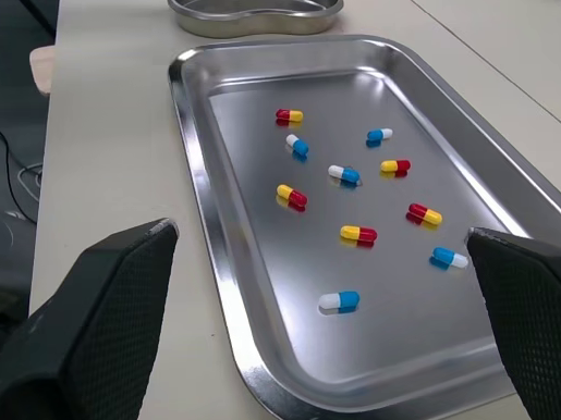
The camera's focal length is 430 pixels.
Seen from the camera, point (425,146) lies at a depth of 30.7cm.
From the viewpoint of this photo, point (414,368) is 19.2cm away.
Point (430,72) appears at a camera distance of 33.6cm.
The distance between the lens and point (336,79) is 36.0cm.
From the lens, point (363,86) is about 35.6cm away.
